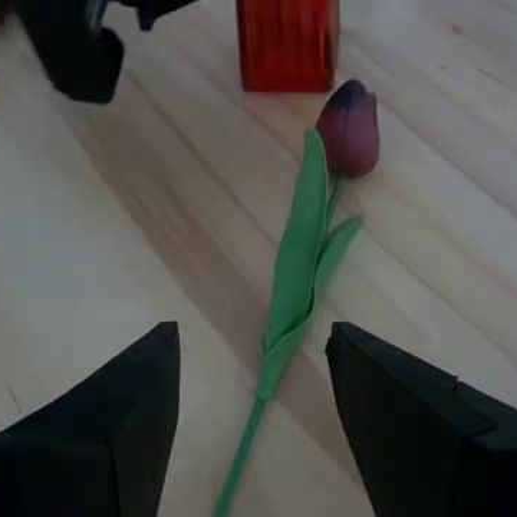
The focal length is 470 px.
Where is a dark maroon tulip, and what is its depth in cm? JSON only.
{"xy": [348, 128], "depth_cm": 21.7}
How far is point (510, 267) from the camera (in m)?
0.204
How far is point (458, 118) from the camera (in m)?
0.237
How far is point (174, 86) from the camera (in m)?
0.278
